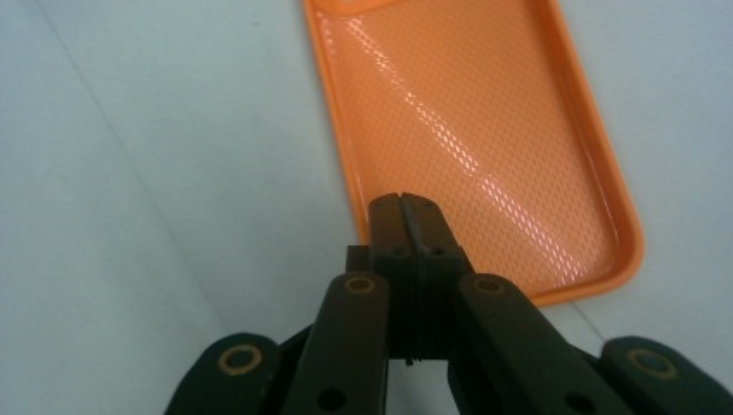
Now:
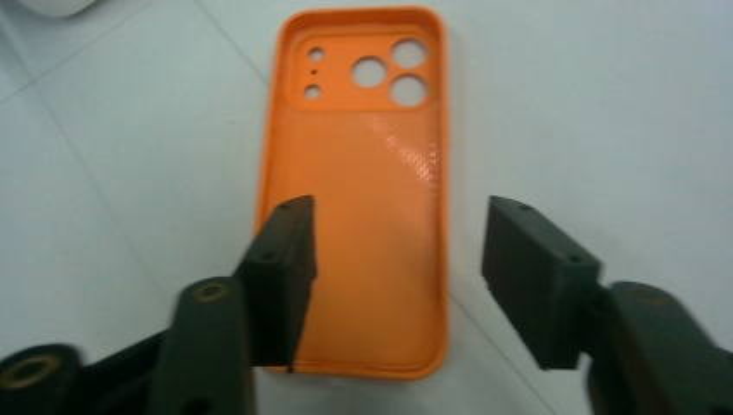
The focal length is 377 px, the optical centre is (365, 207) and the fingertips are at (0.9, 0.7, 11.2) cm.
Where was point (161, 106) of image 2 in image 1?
[172, 5]
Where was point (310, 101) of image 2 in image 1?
[350, 4]
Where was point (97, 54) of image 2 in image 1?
out of view
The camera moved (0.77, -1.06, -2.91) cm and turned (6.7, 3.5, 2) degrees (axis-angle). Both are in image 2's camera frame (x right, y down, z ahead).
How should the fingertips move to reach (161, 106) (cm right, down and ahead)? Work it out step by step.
In image 1: (172, 5)
Lens distortion: small
Corrected for the turn = (172, 5) rotated by (-6.7, -3.5, -2) degrees = (147, 60)
Shift in y = 60 - 106 = -46 px
Pixels from centre = 60 - 207 = -147 px
Depth = (focal length * move down - pixels from centre * move ahead) / shift = (377 * (-1.06) - (-147) * (-2.91)) / (-46) = (-399.62 - 427.77) / (-46) = -827.39 / (-46) = 18.0 cm
Right of the camera = (x - centre x) * depth / focal length = (161 - 365) * 18.0 / 377 = -9.7 cm
Down from the camera = (y - centre y) * depth / focal length = (106 - 207) * 18.0 / 377 = -4.8 cm
From the fingertips = (right, down, depth) - fingertips = (-9.7, -4.8, 18.0) - (0.9, 0.7, 11.2) = (-10.6, -5.5, 6.8) cm
Between the fingers? no
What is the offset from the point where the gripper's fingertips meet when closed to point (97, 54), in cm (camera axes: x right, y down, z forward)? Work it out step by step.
In image 1: out of view, so can't triangulate
Estimated depth: about 19.4 cm
Right of the camera: about -14.0 cm
Down from the camera: about -7.9 cm
From the fingertips = (right, down, depth) - fingertips = (-14.0, -7.9, 19.4) - (0.9, 0.7, 11.2) = (-14.9, -8.6, 8.2) cm
Between the fingers? no
